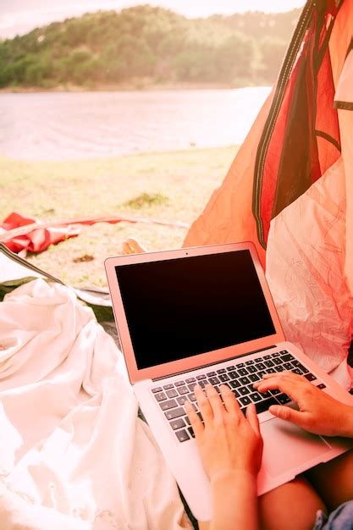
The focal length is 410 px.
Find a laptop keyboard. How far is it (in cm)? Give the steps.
Pixel: (234, 382)
Opposite edges: (162, 407), (304, 367)
Apparent size = √((304 - 162)² + (407 - 367)²) = 148 px
True size ≈ 24.9 cm
Distance = focal length × true size / apparent size = 410 × 24.9 / 148 = 69.0 cm
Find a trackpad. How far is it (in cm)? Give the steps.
Pixel: (289, 446)
Opposite edges: (263, 444), (330, 449)
Apparent size = √((330 - 263)² + (449 - 444)²) = 67 px
True size ≈ 9.7 cm
Distance = focal length × true size / apparent size = 410 × 9.7 / 67 = 59.4 cm
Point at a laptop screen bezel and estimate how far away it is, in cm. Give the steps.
Pixel: (198, 357)
Opposite edges: (113, 311), (276, 313)
Apparent size = √((276 - 113)² + (313 - 311)²) = 163 px
True size ≈ 29.4 cm
Distance = focal length × true size / apparent size = 410 × 29.4 / 163 = 74.0 cm
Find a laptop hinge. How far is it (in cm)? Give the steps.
Pixel: (213, 363)
Opposite edges: (152, 380), (276, 345)
Apparent size = √((276 - 152)² + (380 - 345)²) = 129 px
True size ≈ 23.3 cm
Distance = focal length × true size / apparent size = 410 × 23.3 / 129 = 74.1 cm
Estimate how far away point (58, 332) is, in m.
0.899
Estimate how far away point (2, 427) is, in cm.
67.2
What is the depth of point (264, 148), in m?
0.987
